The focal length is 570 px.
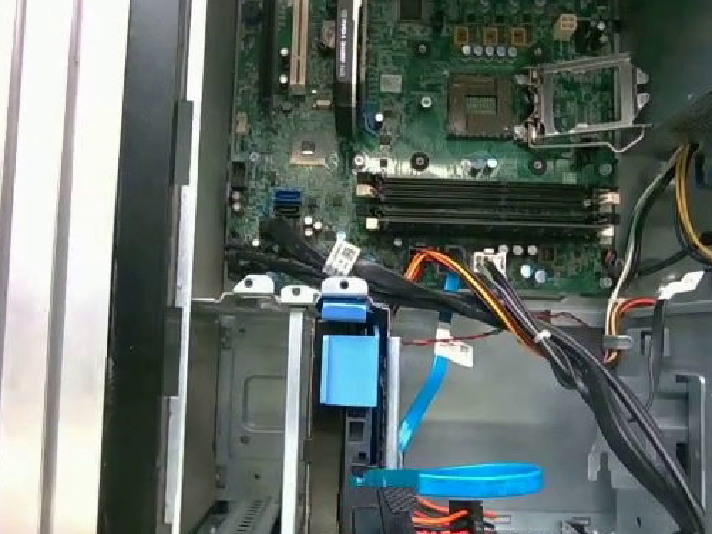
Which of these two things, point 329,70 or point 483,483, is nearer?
point 483,483

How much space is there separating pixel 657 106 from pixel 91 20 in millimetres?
372

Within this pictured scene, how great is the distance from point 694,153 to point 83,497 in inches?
17.53

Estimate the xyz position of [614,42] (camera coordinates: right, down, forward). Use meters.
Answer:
(0.166, -0.144, 0.372)

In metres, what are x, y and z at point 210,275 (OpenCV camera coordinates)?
(-0.080, 0.005, 0.310)

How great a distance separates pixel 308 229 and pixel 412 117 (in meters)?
0.100

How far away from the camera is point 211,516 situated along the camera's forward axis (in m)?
0.324

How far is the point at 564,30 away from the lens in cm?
36.4

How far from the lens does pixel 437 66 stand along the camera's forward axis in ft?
1.220

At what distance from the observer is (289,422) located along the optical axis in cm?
20.9

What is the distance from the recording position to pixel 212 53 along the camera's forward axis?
12.16 inches

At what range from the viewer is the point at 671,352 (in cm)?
29.2

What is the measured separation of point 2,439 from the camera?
0.358 metres

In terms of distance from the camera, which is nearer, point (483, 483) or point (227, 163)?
point (483, 483)

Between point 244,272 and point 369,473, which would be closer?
point 369,473

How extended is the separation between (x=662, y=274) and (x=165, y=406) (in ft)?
1.044

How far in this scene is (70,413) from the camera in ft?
1.183

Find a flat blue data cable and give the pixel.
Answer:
(460, 482)
